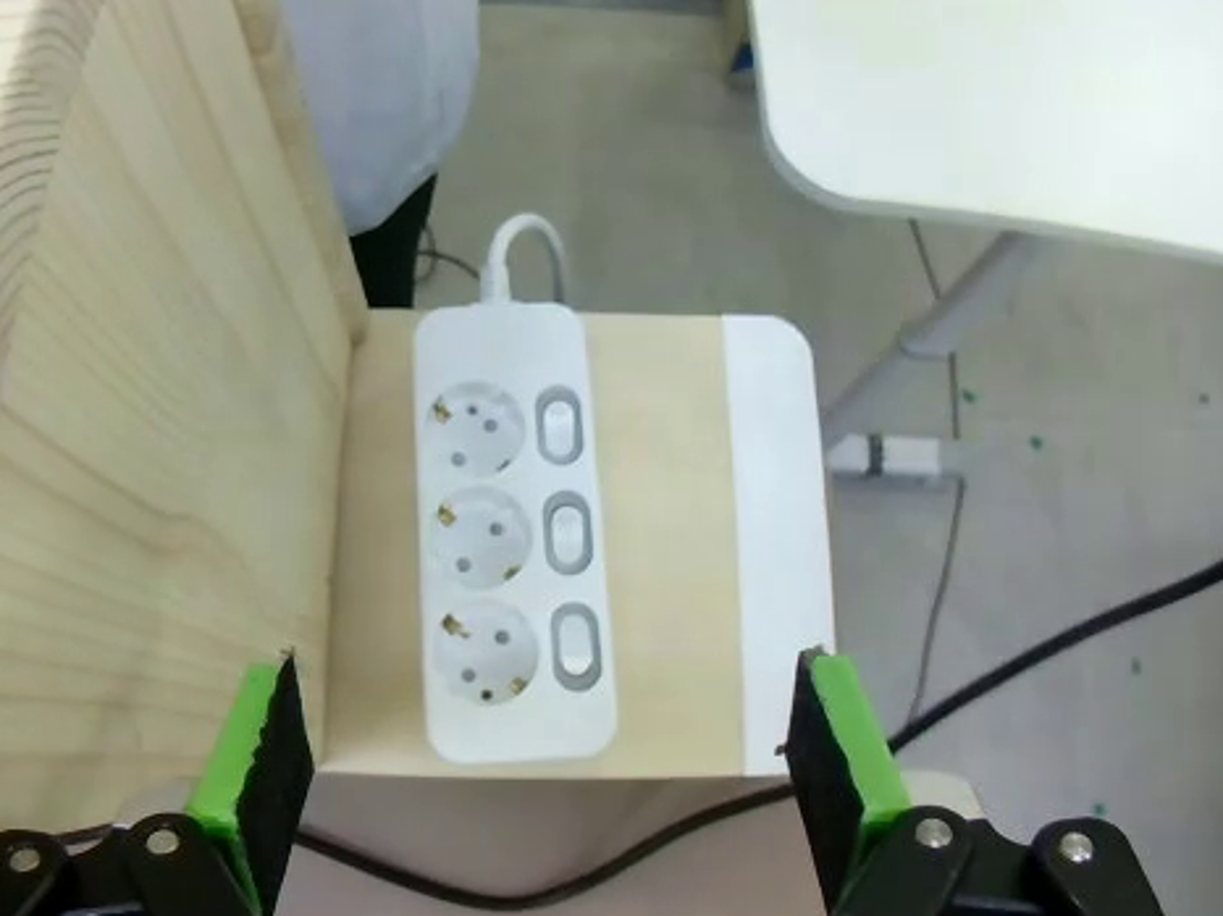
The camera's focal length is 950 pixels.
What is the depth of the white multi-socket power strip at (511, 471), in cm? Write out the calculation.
Physical size ~ 17.6 cm
Endpoints: (505, 302), (523, 758)
Size in the image = sqrt((523 - 505)**2 + (758 - 302)**2) = 456 px
Distance = focal length * physical size / size in the image = 950 * 17.6 / 456 = 36.7 cm
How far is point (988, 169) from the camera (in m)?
0.527
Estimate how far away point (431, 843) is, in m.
0.392
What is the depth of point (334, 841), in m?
0.391
